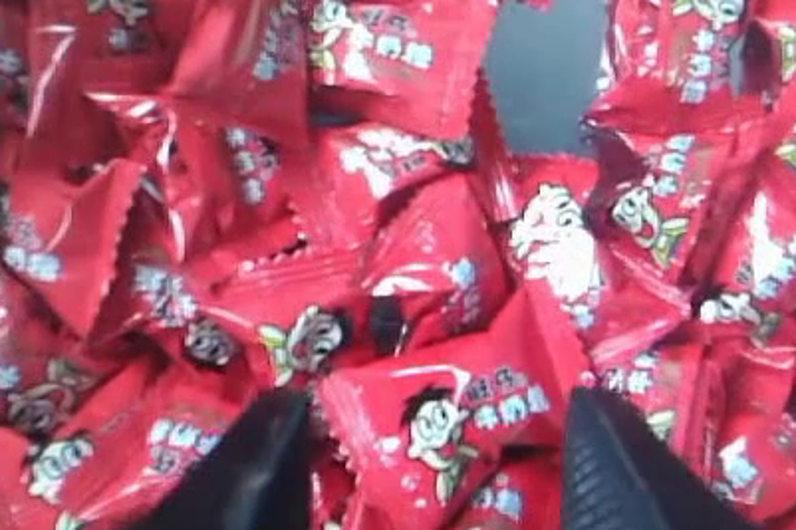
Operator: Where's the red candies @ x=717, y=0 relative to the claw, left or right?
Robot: Right.
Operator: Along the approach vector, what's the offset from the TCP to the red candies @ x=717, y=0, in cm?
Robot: About 7.3 cm.
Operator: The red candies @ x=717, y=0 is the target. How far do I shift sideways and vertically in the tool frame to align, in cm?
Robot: Right: 5.0 cm / up: 4.3 cm.
